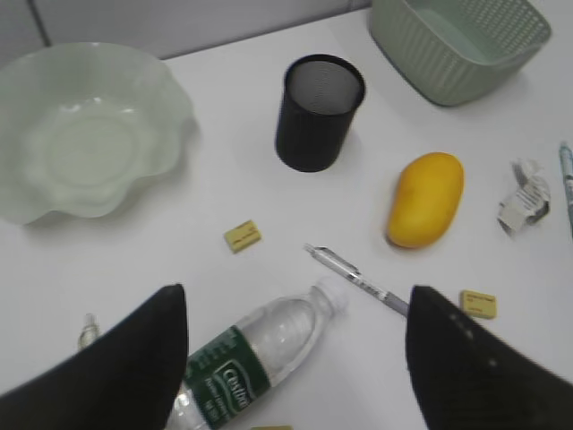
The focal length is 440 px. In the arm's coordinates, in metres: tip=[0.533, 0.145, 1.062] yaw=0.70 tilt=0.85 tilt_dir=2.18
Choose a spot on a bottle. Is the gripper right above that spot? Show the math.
Bottle: pixel (260, 358)
Where the gripper would land: (254, 388)
Gap right in the image ≈ 0.004 m
Gap up in the image ≈ 0.020 m
Image right, in the arm's axes = (cos(yaw), sin(yaw)) = (cos(0.70), sin(0.70)) = (0.765, 0.644)
Image up, in the arm's axes = (-sin(yaw), cos(yaw)) = (-0.644, 0.765)
Move = gap right × image right + gap up × image up = 0.004 × (0.765, 0.644) + 0.020 × (-0.644, 0.765) = (-0.010, 0.018) m
Goal = tip + move = (0.533, 0.145) + (-0.010, 0.018) = (0.523, 0.163) m
Length of the move = √((-0.010)² + 0.018²) = 0.021 m
Lined up (within 0.02 m)? 0.021 ≥ 0.02, so no
